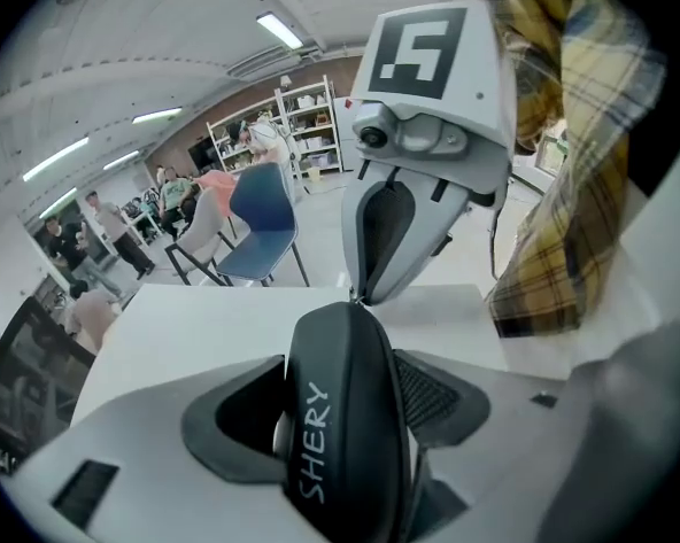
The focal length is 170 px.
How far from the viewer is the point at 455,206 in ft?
0.28

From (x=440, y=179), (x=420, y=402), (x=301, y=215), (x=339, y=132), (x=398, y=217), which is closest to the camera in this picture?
(x=420, y=402)

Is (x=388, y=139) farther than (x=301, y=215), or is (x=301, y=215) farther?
(x=301, y=215)

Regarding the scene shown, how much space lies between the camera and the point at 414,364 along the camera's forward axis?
0.07m

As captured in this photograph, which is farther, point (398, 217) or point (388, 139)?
point (398, 217)

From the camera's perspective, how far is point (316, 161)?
334.9 centimetres

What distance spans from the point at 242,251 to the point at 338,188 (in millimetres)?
2389

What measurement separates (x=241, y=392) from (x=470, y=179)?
146 mm

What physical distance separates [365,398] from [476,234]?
90.75 inches

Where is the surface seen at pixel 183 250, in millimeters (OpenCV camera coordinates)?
(-940, -123, 826)

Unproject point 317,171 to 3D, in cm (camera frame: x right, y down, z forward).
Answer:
(-44.9, -204.7, 324.5)

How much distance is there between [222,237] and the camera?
127.3 centimetres

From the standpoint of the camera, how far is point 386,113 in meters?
0.08

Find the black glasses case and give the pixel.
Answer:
(342, 436)

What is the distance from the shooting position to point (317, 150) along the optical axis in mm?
3293

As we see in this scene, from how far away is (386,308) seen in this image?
17.8cm

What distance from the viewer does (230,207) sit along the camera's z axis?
965 millimetres

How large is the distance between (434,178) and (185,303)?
33.9 cm
